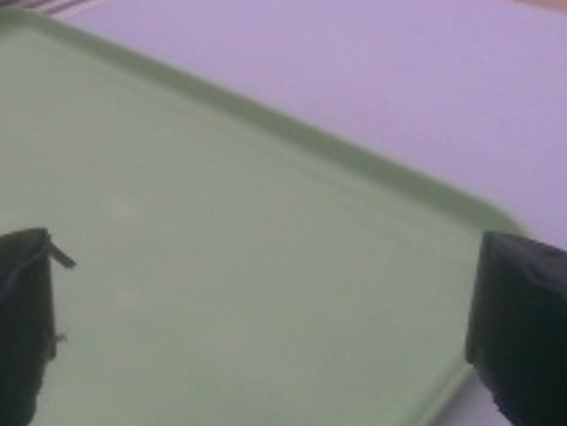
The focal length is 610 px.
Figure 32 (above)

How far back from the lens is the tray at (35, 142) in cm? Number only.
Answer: 30.0
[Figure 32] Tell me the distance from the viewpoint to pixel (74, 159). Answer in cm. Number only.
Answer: 29.1
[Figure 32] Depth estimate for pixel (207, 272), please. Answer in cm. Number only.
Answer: 24.0
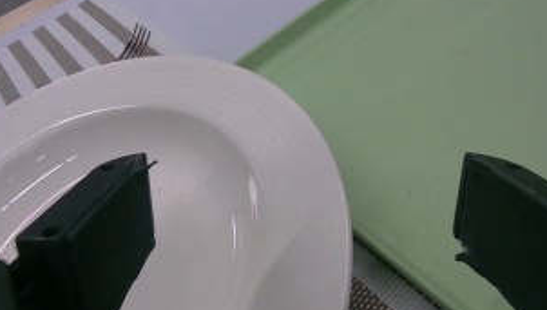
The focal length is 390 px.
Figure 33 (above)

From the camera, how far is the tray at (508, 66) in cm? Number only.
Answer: 21.4
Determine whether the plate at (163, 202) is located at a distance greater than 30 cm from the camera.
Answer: no
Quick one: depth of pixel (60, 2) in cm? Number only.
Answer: 36.8
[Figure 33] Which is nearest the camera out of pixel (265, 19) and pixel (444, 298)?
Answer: pixel (444, 298)
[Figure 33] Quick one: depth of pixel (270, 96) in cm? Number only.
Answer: 17.5
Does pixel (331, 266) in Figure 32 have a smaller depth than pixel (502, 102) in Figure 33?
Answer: no
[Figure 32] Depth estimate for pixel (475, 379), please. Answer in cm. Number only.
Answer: 21.2
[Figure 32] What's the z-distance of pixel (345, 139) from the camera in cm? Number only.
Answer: 29.4
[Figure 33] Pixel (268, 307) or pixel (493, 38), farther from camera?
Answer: pixel (493, 38)
